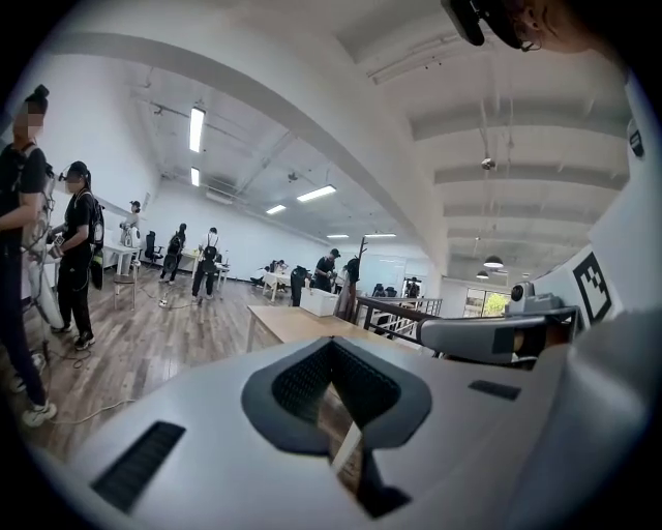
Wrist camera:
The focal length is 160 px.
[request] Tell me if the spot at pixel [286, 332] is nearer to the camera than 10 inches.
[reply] No.
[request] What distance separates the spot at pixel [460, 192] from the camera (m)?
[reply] Approx. 2.932 meters.
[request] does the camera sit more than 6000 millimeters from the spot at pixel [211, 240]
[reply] No.
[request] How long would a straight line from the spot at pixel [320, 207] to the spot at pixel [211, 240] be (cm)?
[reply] Approx. 374.6 centimeters.
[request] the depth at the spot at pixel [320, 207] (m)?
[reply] Approx. 5.463 meters.
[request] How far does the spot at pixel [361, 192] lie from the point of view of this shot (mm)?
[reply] Approx. 4124 millimeters.
